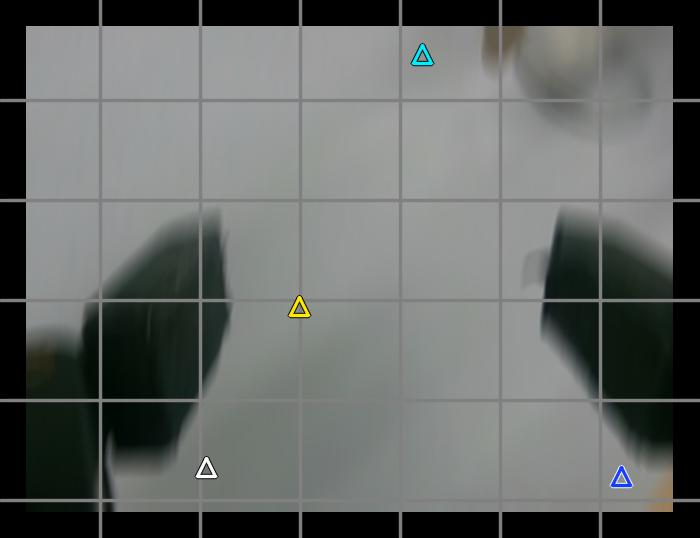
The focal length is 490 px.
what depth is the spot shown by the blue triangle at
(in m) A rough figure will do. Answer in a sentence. The range from the camera to the spot shown by the blue triangle is 0.17 m.
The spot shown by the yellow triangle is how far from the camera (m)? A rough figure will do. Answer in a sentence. From the viewpoint of this photo, the spot shown by the yellow triangle is 0.18 m away.
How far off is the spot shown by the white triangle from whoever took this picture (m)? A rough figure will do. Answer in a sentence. The distance from the camera to the spot shown by the white triangle is 0.15 m.
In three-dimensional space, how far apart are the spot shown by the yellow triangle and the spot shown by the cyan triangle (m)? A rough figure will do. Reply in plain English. Straight-line distance, the spot shown by the yellow triangle to the spot shown by the cyan triangle: 0.14 m.
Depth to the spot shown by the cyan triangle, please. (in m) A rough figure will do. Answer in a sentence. The distance from the camera to the spot shown by the cyan triangle is 0.24 m.
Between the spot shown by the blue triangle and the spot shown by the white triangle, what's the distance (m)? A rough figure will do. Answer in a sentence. In the real scene, the spot shown by the blue triangle and the spot shown by the white triangle are separated by 0.14 m, point to point.
